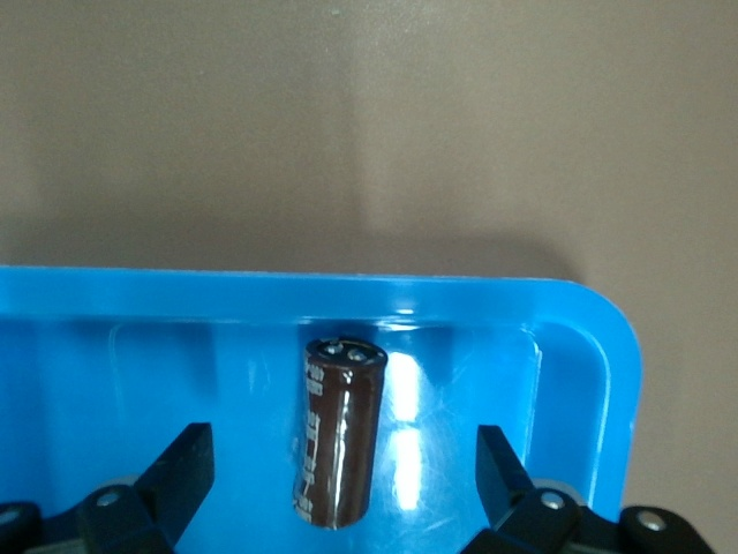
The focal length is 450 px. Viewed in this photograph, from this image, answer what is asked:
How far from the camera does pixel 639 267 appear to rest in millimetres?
179

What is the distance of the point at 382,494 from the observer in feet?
0.616

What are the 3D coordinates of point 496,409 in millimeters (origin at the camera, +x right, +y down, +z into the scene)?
(51, 52, 184)

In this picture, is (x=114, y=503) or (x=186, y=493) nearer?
(x=114, y=503)

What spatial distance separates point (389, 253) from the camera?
0.559ft

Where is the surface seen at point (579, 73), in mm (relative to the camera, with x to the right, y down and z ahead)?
(76, -76, 163)

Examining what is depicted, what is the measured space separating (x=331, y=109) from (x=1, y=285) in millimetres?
117

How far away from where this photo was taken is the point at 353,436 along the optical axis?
0.150 m

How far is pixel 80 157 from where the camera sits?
15.5cm

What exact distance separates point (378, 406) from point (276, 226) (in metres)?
0.075

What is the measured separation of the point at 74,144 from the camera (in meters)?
0.154

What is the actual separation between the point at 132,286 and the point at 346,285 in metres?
0.064

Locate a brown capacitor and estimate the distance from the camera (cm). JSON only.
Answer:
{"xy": [343, 463], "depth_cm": 15.1}

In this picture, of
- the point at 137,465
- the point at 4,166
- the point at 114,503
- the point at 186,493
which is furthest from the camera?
the point at 137,465

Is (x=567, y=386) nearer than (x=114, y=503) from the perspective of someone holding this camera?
No

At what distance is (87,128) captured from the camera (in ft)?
0.504

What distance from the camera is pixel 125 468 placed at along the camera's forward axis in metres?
0.176

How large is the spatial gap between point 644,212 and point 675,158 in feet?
0.076
